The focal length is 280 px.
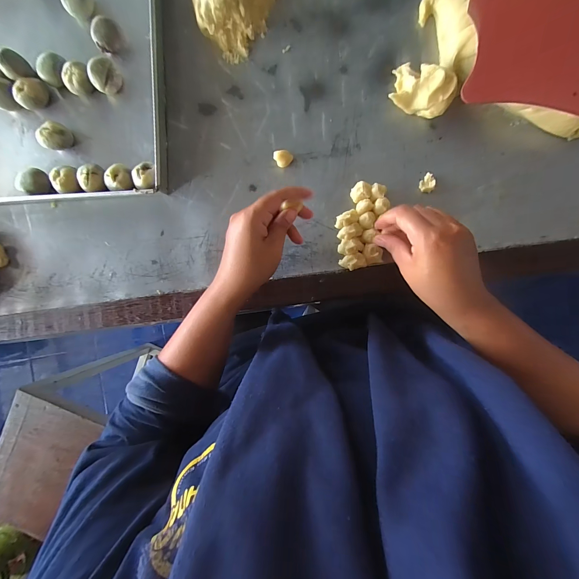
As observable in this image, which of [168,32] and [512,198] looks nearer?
[512,198]

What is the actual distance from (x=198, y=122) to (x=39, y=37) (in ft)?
0.94

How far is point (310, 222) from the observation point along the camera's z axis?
1.225 ft

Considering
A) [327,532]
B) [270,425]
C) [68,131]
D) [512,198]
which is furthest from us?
[68,131]

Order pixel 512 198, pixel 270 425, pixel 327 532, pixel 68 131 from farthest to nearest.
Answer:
pixel 68 131, pixel 512 198, pixel 270 425, pixel 327 532

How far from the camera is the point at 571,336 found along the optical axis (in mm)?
1030

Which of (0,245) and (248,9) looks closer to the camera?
(248,9)

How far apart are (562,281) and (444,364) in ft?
3.94

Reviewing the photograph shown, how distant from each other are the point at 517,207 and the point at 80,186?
1.913ft

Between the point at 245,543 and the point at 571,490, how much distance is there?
16.0 centimetres

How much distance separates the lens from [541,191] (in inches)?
13.85

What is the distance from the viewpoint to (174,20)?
0.40 m

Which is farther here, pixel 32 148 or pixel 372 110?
pixel 32 148

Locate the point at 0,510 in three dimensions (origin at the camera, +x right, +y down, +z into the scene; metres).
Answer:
(-0.643, 0.491, 0.626)

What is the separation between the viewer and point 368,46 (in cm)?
37.0

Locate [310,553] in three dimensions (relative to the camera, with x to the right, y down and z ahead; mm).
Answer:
(10, 133, 142)

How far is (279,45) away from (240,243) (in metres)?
0.30

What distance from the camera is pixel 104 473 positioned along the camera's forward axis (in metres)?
0.26

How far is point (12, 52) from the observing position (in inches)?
15.45

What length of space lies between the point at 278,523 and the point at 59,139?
0.51 meters

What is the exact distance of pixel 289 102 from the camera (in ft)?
1.25

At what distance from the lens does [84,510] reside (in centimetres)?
23.0

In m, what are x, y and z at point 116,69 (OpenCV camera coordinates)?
(-0.237, -0.302, 0.386)
